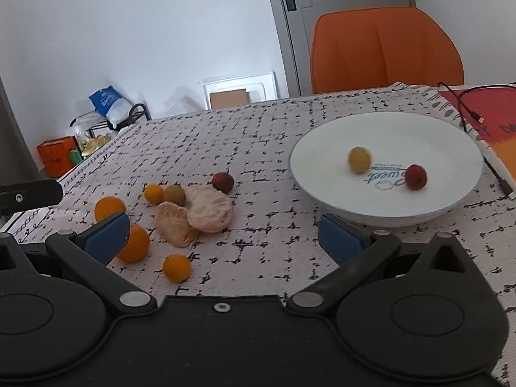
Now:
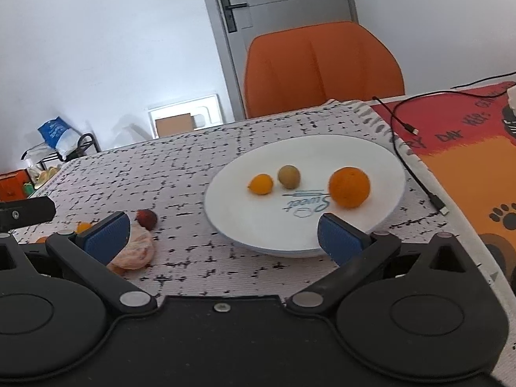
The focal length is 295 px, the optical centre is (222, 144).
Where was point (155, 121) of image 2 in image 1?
[209, 94]
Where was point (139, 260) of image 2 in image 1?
[219, 223]
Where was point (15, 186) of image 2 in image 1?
[61, 153]
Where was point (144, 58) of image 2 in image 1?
[201, 31]
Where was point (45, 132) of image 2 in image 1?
[96, 100]
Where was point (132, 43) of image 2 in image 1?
[189, 16]
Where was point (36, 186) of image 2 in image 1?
[83, 153]
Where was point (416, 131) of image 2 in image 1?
[481, 120]
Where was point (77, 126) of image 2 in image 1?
[129, 95]
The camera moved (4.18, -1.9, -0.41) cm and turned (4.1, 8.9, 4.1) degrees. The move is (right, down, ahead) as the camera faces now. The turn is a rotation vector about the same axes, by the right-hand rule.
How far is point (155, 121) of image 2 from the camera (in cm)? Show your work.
Same point in image 1: (209, 94)
Lens distortion: small
Corrected for the turn = (209, 94) rotated by (-4.1, -8.9, -4.1) degrees = (160, 117)
Disparity in x = 160 − 155 = 5 px, too small to triangulate
Estimated depth ≈ 187.9 cm
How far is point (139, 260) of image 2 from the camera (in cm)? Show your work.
Same point in image 1: (219, 223)
Lens distortion: too large to triangulate
Estimated depth ≈ 25.9 cm
